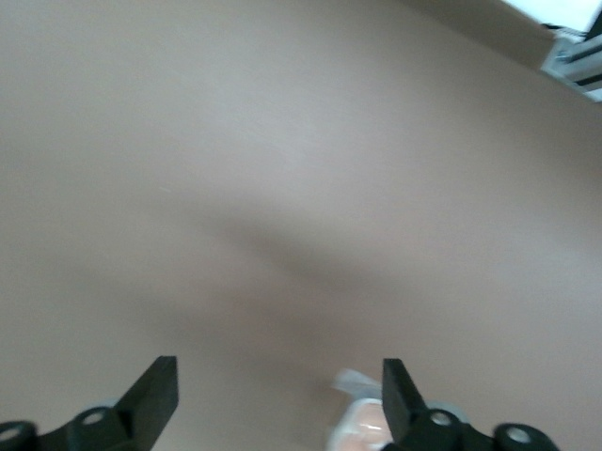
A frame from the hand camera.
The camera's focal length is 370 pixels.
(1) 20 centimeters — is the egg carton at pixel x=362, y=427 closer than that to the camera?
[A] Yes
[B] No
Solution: B
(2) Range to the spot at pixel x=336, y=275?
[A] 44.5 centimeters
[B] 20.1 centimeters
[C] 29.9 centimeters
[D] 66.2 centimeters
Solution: A
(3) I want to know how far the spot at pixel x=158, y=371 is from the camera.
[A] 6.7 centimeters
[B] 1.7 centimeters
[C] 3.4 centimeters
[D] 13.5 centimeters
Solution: D
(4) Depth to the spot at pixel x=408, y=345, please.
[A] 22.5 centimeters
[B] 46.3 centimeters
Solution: B
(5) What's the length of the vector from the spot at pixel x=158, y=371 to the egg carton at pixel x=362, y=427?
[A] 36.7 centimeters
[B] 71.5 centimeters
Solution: A
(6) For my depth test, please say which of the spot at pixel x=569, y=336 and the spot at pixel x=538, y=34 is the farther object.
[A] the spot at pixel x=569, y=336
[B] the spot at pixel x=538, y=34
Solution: A
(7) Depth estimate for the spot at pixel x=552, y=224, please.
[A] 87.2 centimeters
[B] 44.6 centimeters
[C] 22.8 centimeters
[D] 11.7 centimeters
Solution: B
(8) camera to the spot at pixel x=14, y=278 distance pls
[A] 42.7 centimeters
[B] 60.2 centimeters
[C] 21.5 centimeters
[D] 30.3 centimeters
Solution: A
